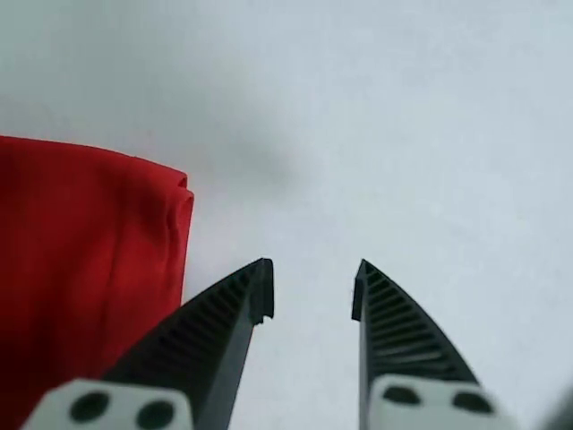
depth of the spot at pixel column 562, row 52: 16.8 cm.
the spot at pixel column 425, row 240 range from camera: 17.3 cm.
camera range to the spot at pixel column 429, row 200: 17.1 cm.
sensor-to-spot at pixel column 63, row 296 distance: 15.2 cm.
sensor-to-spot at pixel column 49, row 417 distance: 6.9 cm.
